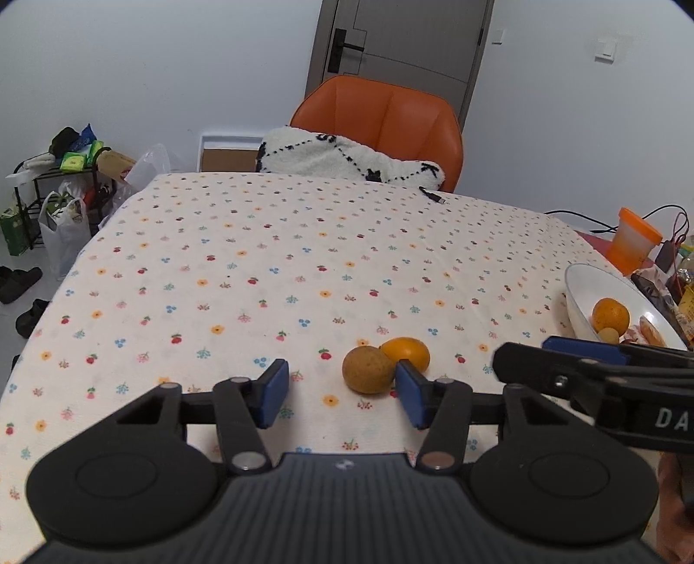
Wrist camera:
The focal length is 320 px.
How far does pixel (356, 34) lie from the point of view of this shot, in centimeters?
119.2
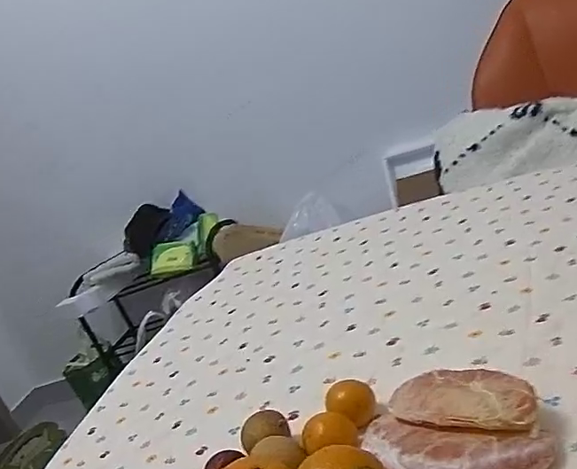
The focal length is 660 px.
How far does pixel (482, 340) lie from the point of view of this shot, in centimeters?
33.2
